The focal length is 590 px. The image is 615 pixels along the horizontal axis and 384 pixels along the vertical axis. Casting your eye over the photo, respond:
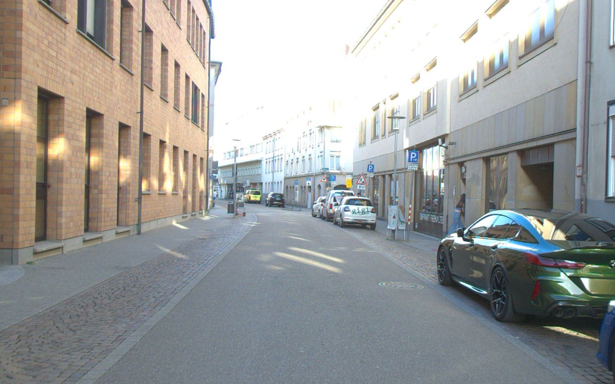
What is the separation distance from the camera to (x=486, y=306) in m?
8.20

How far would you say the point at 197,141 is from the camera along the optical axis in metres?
34.7

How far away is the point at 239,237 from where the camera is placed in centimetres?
1987

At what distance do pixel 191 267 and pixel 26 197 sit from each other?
135 inches

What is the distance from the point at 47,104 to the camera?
1363 cm

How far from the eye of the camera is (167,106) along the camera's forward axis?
25669mm

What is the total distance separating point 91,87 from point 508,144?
11.3m

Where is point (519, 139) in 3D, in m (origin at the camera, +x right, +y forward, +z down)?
(5.60, 15.50, -1.33)

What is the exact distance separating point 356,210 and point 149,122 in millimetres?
10816

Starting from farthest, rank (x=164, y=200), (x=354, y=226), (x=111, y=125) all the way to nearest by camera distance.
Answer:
(x=354, y=226), (x=164, y=200), (x=111, y=125)

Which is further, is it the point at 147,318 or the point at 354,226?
the point at 354,226

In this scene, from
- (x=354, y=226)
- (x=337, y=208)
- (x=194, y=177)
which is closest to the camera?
(x=354, y=226)

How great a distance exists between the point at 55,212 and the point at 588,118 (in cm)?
1170

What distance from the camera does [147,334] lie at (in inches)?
254

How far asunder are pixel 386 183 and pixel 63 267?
86.1 ft

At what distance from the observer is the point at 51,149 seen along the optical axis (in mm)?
13702

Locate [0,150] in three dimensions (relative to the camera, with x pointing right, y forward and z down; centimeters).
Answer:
(-586, 1145, -76)

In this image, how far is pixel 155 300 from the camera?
328 inches

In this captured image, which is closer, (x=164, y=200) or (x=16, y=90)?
(x=16, y=90)

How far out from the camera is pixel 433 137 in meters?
26.1

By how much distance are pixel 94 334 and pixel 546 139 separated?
11.2m

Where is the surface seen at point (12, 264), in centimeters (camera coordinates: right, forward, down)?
(-556, 1128, 132)

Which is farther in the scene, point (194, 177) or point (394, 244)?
point (194, 177)
